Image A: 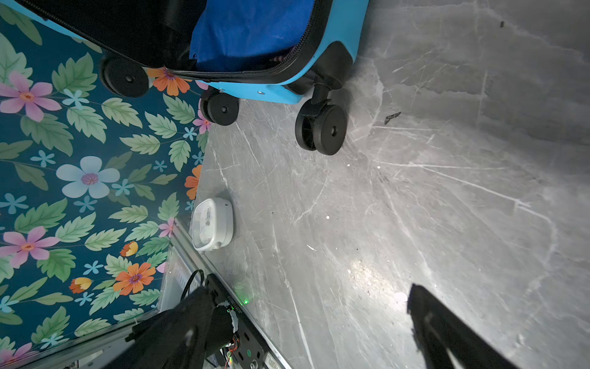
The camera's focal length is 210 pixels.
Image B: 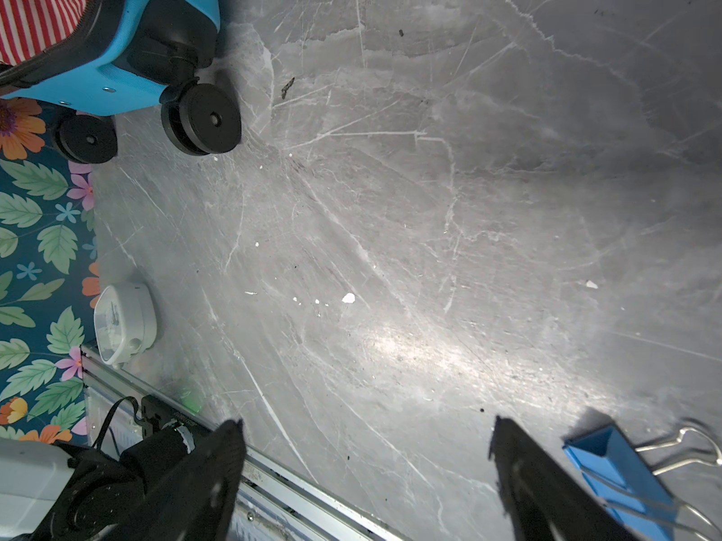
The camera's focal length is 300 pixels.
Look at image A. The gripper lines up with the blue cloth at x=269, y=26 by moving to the left.
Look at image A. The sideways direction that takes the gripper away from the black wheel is left.
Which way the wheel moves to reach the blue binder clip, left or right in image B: right.
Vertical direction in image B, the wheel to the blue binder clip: down.
